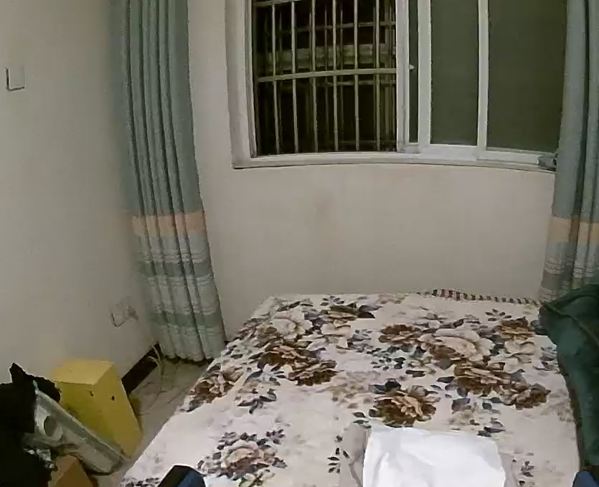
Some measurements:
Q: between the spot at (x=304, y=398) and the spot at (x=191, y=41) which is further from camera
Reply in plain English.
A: The spot at (x=191, y=41) is further.
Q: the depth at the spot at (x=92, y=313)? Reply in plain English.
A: Depth: 1.93 m.
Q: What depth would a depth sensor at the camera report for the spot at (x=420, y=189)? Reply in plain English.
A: Somewhere near 1.75 m.
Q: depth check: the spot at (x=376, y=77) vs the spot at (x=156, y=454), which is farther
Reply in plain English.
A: The spot at (x=376, y=77) is farther.
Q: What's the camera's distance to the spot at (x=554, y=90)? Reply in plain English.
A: Its depth is about 1.50 m.
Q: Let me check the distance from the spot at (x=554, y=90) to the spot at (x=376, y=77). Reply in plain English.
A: About 0.76 m.
